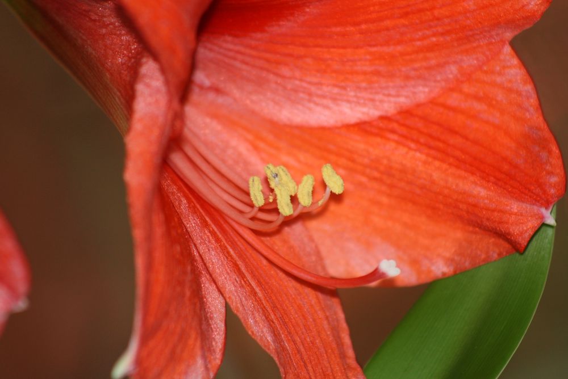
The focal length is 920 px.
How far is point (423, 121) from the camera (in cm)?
25.1
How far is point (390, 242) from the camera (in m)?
0.260
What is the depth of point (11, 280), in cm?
16.3
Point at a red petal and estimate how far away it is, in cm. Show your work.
Pixel: (415, 175)
Endpoints: (202, 140), (563, 180)
Size in pixels = sqrt((563 - 202)^2 + (180 - 140)^2) = 363 px
True size ≈ 9.9 cm
Distance from the camera = focal length * true size / size in pixels = 920 * 9.9 / 363 = 25.1 cm
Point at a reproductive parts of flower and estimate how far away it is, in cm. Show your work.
Pixel: (263, 205)
Endpoints: (171, 150), (387, 278)
Size in pixels = sqrt((387 - 171)^2 + (278 - 150)^2) = 251 px
True size ≈ 6.5 cm
Distance from the camera = focal length * true size / size in pixels = 920 * 6.5 / 251 = 23.8 cm
